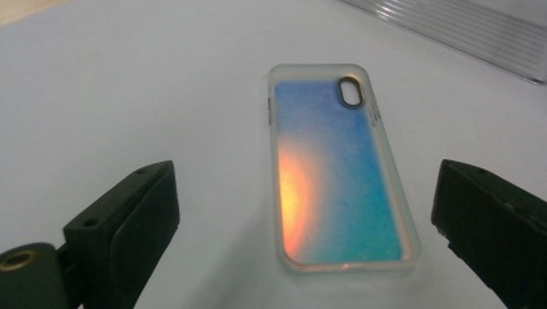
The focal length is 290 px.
1. Looking at this photo, is the spot at column 457, row 135 or the spot at column 182, row 285 farther from where the picture was taken?
A) the spot at column 457, row 135
B) the spot at column 182, row 285
A
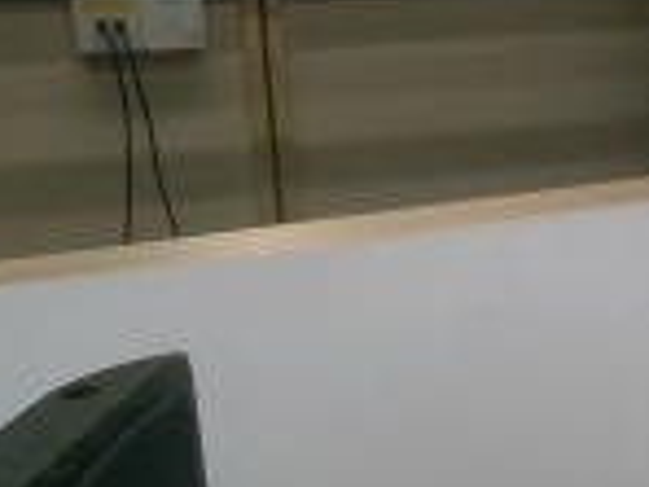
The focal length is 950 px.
2. Looking at this photo, is the spot at column 221, row 410 or the spot at column 50, row 190 farther from where the picture was taken?
A) the spot at column 221, row 410
B) the spot at column 50, row 190
B
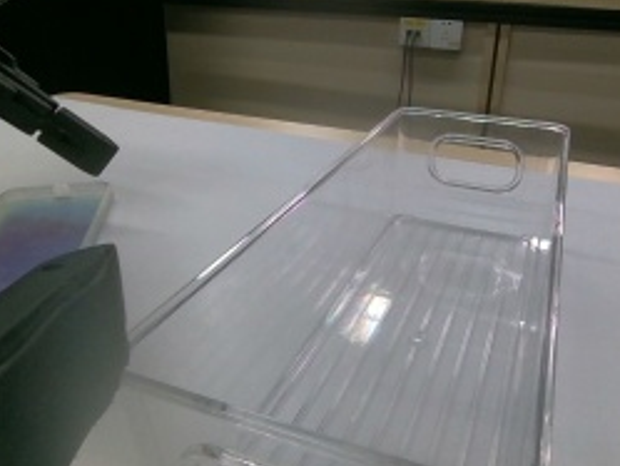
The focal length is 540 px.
3. Looking at this photo, is the spot at column 367, row 43 or the spot at column 205, row 282 farther from where the picture was taken?
A) the spot at column 205, row 282
B) the spot at column 367, row 43
B
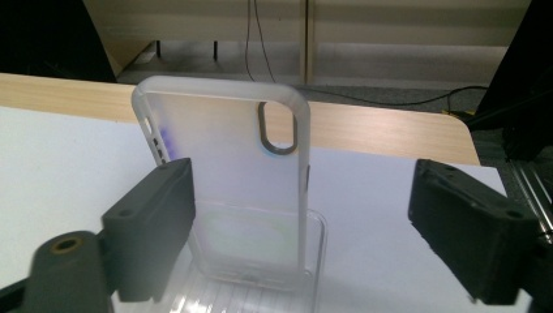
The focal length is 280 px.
4. Looking at this photo, is the spot at column 331, row 172 or the case at column 228, row 181 farther from where the picture was taken?
A) the spot at column 331, row 172
B) the case at column 228, row 181
A
